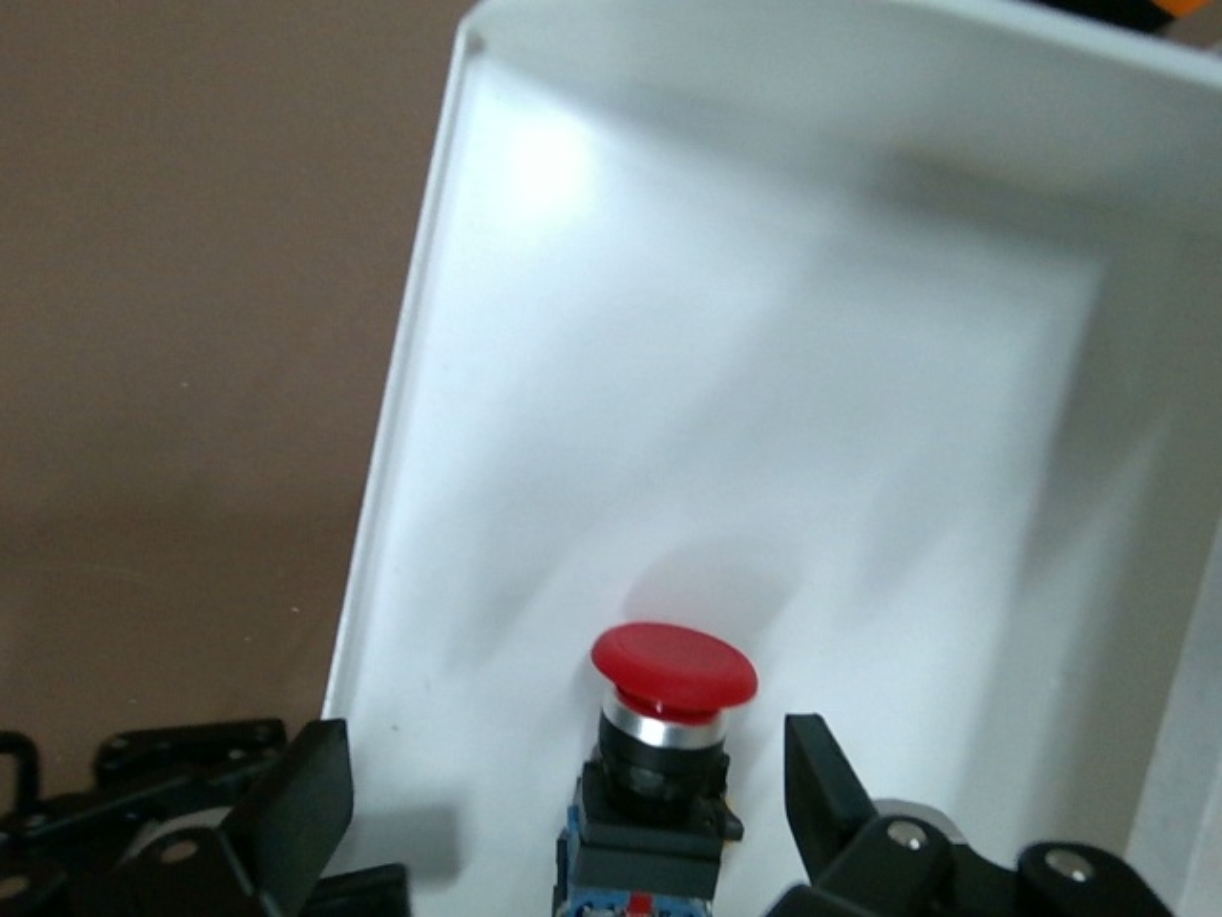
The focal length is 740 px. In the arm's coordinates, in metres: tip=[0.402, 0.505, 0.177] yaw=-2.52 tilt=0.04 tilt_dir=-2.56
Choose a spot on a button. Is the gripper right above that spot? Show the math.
Button: pixel (674, 675)
Where the gripper would land: (569, 598)
Gap right in the picture ≈ 0.033 m
Gap up in the picture ≈ -0.015 m
Picture right, in the arm's axes = (cos(yaw), sin(yaw)) = (cos(-2.52), sin(-2.52)) = (-0.813, -0.582)
Picture up, in the arm's axes = (-sin(yaw), cos(yaw)) = (0.582, -0.813)
Move = gap right × picture right + gap up × picture up = 0.033 × (-0.813, -0.582) + (-0.015) × (0.582, -0.813) = (-0.036, -0.007) m
Target = tip + move = (0.402, 0.505) + (-0.036, -0.007) = (0.366, 0.498) m
Distance to move = √((-0.036)² + (-0.007)²) = 0.037 m
Lined up (within 0.02 m)? 0.037 ≥ 0.02, so no
